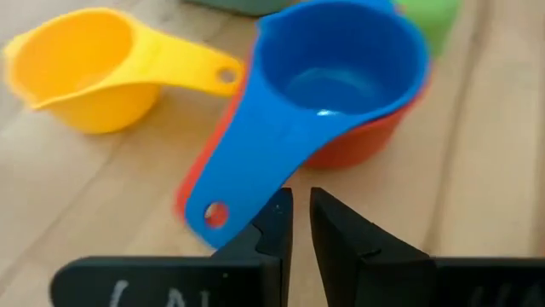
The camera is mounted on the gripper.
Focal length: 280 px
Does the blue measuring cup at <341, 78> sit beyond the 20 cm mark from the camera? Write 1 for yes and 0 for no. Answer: 0
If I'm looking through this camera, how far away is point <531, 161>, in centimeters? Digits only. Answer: 15.7
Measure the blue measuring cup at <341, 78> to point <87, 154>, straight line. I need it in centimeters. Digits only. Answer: 16.8
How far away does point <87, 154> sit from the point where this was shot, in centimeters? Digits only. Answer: 17.9
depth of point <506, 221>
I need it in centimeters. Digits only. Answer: 14.3
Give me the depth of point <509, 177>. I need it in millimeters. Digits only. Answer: 154
